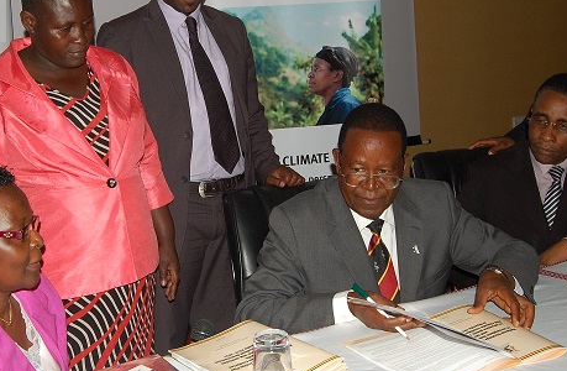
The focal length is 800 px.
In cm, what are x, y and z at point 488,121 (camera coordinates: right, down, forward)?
(151, -47, 592)

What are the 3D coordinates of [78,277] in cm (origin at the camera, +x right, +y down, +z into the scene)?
(-62, 28, 243)

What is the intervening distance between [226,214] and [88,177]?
44 centimetres

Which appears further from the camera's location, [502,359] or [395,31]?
[395,31]

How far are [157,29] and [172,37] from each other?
7 cm

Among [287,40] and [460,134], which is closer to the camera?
[287,40]

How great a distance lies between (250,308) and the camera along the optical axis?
220 centimetres

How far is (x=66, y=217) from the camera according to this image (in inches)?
94.6

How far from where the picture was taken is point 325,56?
4.31m

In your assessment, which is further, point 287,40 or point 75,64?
point 287,40

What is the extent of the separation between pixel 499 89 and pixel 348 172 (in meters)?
3.95

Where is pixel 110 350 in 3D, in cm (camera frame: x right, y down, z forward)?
(-53, 50, 245)

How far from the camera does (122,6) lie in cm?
410

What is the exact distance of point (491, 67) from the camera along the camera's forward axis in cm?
588

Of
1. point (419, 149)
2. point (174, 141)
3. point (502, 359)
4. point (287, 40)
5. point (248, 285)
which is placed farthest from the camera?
point (419, 149)

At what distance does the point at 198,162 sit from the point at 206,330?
67 cm

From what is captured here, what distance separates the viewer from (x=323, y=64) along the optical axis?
433cm

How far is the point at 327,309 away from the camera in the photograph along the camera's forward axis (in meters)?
2.13

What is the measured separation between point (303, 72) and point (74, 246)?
217 centimetres

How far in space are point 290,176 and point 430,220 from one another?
63cm

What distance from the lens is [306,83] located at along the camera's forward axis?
4.32 meters

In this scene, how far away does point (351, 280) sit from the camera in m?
2.32

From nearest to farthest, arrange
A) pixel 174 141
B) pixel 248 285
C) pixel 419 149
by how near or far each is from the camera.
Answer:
pixel 248 285 → pixel 174 141 → pixel 419 149
